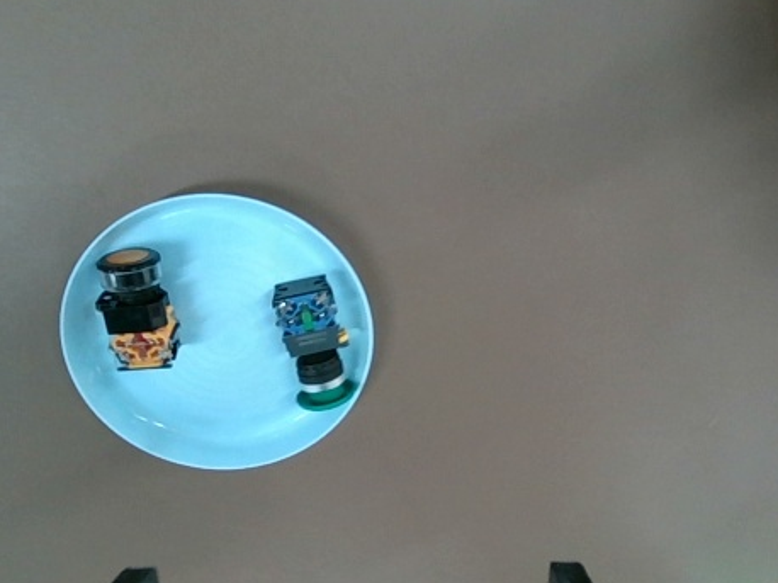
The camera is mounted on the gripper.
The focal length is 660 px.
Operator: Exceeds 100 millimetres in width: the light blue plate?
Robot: Yes.
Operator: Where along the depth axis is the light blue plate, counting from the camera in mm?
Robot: About 438 millimetres.
